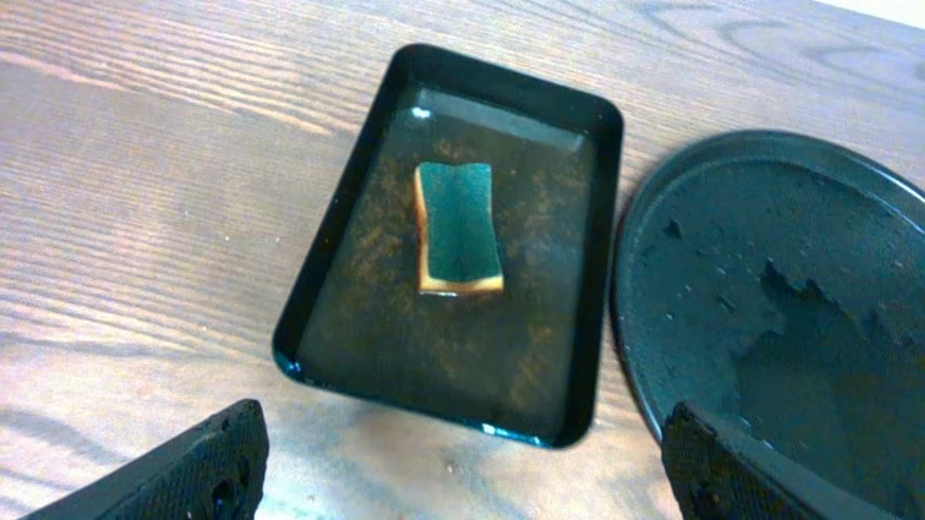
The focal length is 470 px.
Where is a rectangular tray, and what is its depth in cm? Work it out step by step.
Pixel: (477, 360)
Edges: (332, 205), (608, 280)
Apparent size = √((608 - 332)² + (280 - 205)²) = 286 px
Real size ≈ 19.1 cm
Distance from the camera = focal length × real size / apparent size = 470 × 19.1 / 286 = 31.4 cm
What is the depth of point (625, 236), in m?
0.354
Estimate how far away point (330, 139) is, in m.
0.364
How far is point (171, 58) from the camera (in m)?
0.373
